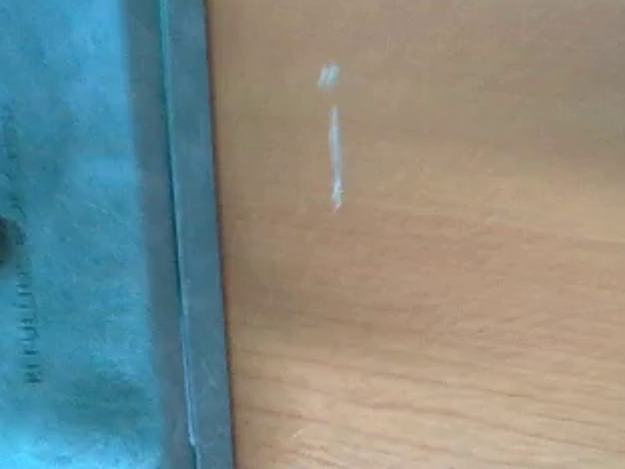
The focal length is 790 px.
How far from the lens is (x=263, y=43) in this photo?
0.197 m

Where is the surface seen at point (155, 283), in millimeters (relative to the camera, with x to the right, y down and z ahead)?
(-35, 11, 177)

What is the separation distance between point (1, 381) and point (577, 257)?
0.138 metres

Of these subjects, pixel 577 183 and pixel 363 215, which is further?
pixel 363 215

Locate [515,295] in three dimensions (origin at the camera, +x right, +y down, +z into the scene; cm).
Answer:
(4.4, 1.3, 16.9)

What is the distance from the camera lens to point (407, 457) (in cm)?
17.8

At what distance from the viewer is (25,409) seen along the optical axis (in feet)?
0.611

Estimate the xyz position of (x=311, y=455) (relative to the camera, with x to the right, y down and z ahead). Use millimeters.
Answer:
(0, 54, 188)

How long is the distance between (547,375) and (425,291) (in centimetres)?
3.3

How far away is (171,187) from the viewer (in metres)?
0.185

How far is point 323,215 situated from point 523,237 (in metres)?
0.048

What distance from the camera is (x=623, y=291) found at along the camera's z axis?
0.160m

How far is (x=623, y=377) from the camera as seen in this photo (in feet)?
0.521

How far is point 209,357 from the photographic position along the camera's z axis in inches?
7.47

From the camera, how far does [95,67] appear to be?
0.178 meters

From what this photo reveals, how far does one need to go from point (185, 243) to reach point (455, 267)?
0.206 ft

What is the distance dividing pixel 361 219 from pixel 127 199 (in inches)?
2.10

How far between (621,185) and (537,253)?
0.022 metres

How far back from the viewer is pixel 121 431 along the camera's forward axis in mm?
176

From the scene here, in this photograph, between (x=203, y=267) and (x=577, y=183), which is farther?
(x=203, y=267)
